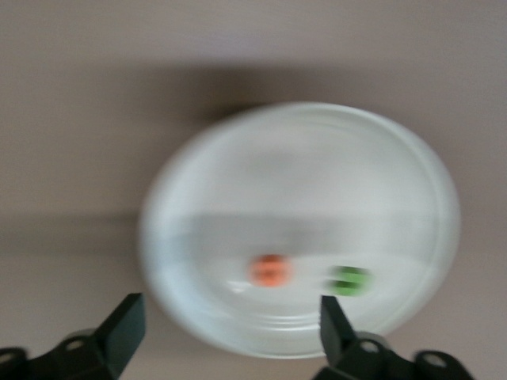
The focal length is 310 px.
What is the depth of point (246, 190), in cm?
20.5
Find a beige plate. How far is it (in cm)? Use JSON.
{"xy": [317, 157], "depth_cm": 19.6}
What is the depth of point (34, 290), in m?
0.240
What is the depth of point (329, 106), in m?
0.166
